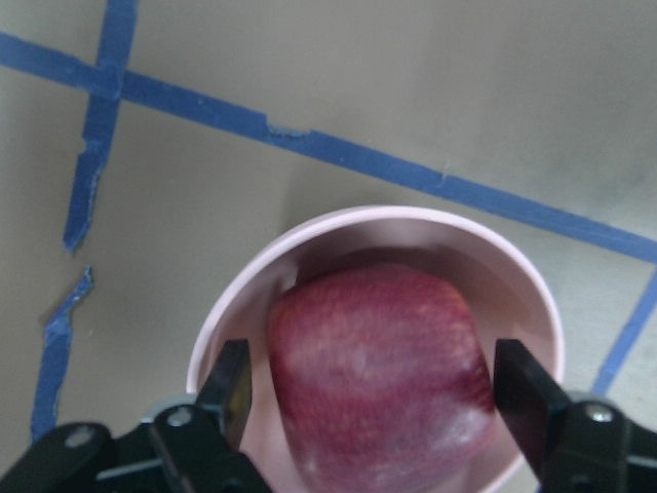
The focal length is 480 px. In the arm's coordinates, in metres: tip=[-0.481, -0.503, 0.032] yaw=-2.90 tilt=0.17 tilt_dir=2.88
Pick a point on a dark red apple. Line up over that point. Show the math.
Dark red apple: pixel (380, 372)
Where the gripper would land: (371, 361)
Error right in the picture ≈ 0.000 m
Error up in the picture ≈ 0.004 m
Picture right, in the arm's axes = (cos(yaw), sin(yaw)) = (cos(-2.90), sin(-2.90)) = (-0.971, -0.239)
Picture up, in the arm's axes = (-sin(yaw), cos(yaw)) = (0.239, -0.971)
Move = error right × picture right + error up × picture up = 0.000 × (-0.971, -0.239) + 0.004 × (0.239, -0.971) = (0.001, -0.004) m
New position = tip + move = (-0.481, -0.503) + (0.001, -0.004) = (-0.480, -0.507) m
Length of the move = √(0.001² + (-0.004)²) = 0.004 m
Lined up before moving (within 0.02 m)? 0.004 < 0.02, so yes
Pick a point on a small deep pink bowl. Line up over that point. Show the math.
Small deep pink bowl: pixel (507, 295)
Where the gripper would land: (371, 361)
Error right in the picture ≈ 0.061 m
Error up in the picture ≈ 0.007 m
Picture right, in the arm's axes = (cos(yaw), sin(yaw)) = (cos(-2.90), sin(-2.90)) = (-0.971, -0.239)
Picture up, in the arm's axes = (-sin(yaw), cos(yaw)) = (0.239, -0.971)
Move = error right × picture right + error up × picture up = 0.061 × (-0.971, -0.239) + 0.007 × (0.239, -0.971) = (-0.058, -0.021) m
New position = tip + move = (-0.481, -0.503) + (-0.058, -0.021) = (-0.539, -0.524) m
Length of the move = √((-0.058)² + (-0.021)²) = 0.062 m
Lined up before moving (within 0.02 m)? 0.062 ≥ 0.02, so no
